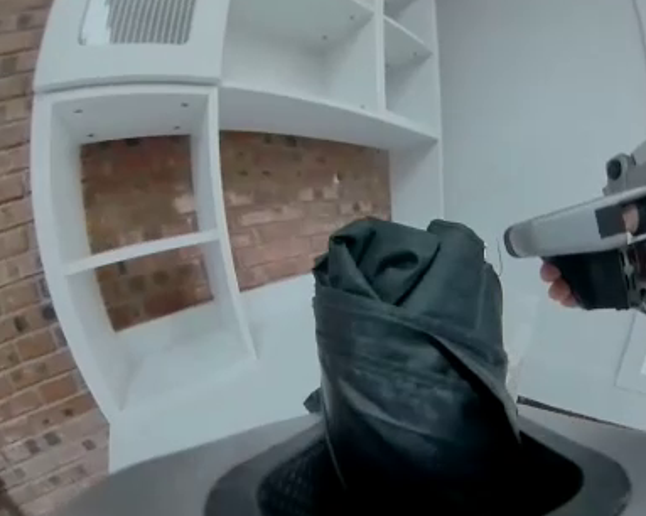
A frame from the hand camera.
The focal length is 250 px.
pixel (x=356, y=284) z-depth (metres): 0.087
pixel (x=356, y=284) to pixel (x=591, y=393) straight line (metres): 1.343
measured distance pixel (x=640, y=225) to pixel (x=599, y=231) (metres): 0.032
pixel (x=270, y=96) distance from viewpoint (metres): 0.476
